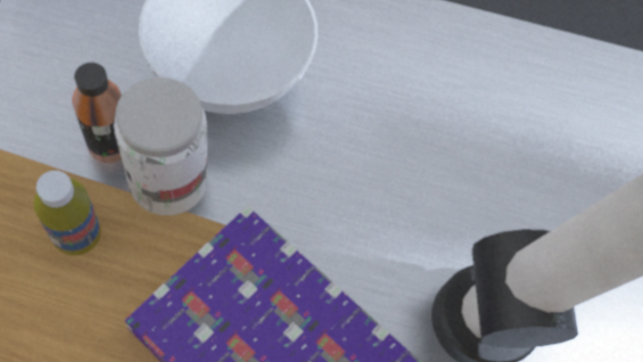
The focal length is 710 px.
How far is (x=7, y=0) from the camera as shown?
82.8 centimetres

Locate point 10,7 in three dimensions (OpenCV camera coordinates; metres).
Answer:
(-0.367, -0.206, 0.825)

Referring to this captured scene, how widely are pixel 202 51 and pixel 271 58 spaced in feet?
0.266

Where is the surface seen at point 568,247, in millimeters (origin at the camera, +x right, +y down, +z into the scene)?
(178, 49, 535)

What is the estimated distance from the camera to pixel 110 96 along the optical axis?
2.200ft

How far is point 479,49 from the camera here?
886 mm

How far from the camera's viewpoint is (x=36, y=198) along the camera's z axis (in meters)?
0.632

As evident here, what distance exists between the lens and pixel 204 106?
72.9 centimetres

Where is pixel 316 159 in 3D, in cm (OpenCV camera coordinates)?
(-0.5, -2.3, 79.1)

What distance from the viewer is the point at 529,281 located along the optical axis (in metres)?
0.581

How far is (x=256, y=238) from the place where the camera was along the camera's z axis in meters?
0.701

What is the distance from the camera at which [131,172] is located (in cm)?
66.4

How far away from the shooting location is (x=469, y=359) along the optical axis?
2.256 ft
